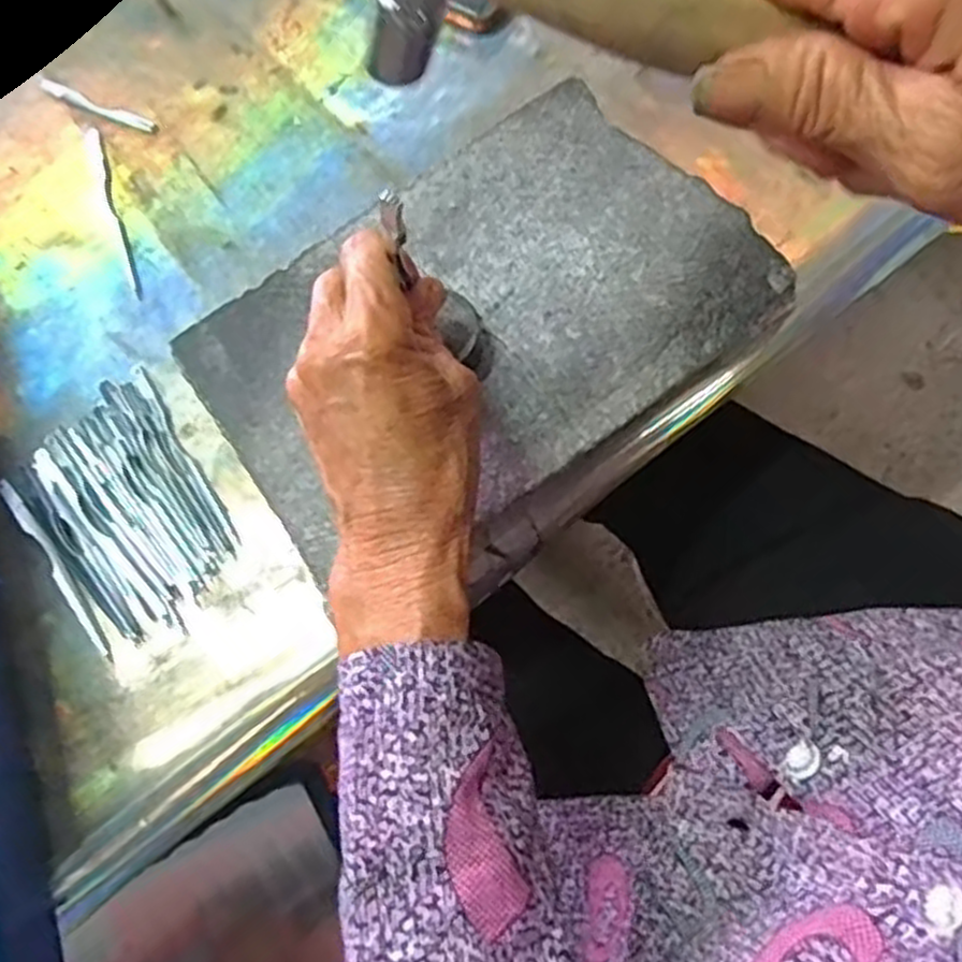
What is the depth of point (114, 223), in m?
0.443
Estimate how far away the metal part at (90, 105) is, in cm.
46.9
